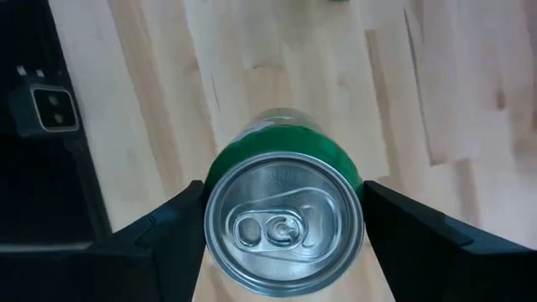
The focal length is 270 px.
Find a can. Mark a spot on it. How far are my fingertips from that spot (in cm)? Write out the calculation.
Where the fingertips would meet: pixel (294, 196), depth ~ 10.9 cm
Can: pixel (284, 218), depth ~ 9.0 cm
Ahead = object depth - fingertip depth = 9.0 - 10.9 = -1.9 cm
Right of the fingertips ~ -0.5 cm
Down from the fingertips ~ 0.4 cm
Straight-line distance = sqrt(ahead**2 + right**2 + down**2) = sqrt((-1.9)**2 + (-0.5)**2 + 0.4**2) = 2.0 cm
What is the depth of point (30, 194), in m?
0.310
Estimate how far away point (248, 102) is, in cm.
29.2
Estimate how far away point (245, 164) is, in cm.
8.9
